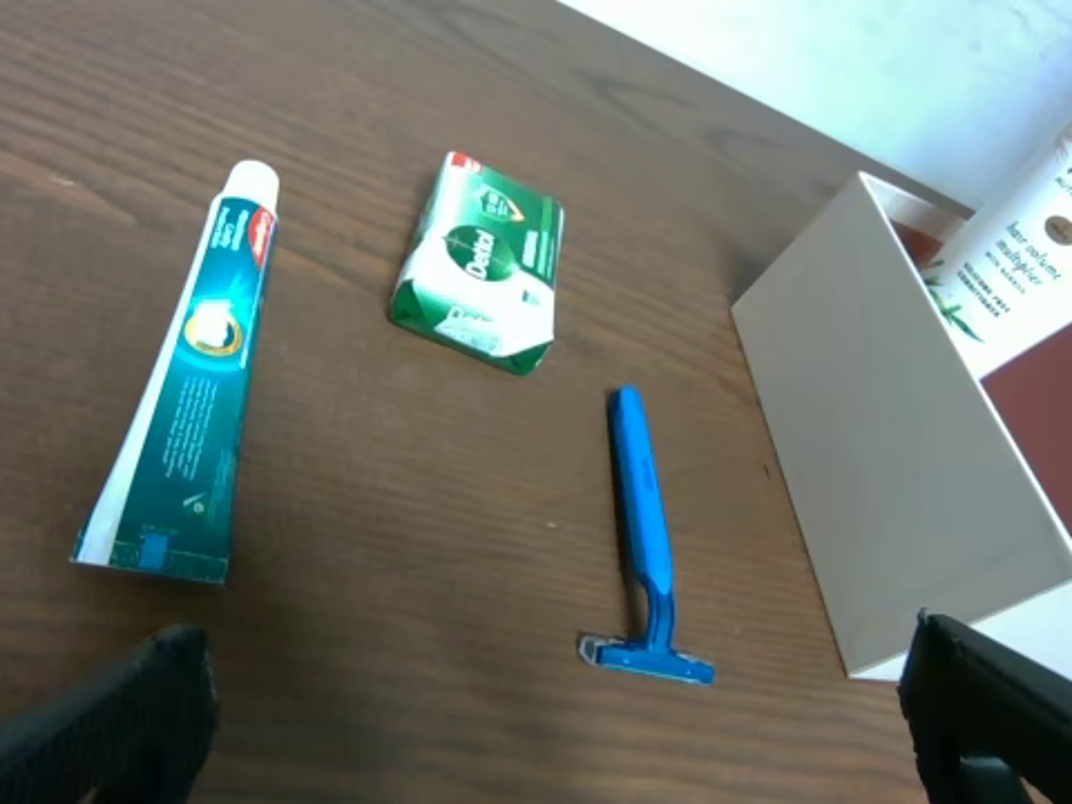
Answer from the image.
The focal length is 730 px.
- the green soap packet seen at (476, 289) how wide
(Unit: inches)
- About 2.1 in
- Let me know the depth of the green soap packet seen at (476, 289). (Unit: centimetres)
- About 25.5 cm
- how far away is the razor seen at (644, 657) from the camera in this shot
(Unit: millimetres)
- About 217 mm
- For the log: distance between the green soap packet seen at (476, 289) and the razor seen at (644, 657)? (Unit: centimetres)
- About 13.3 cm
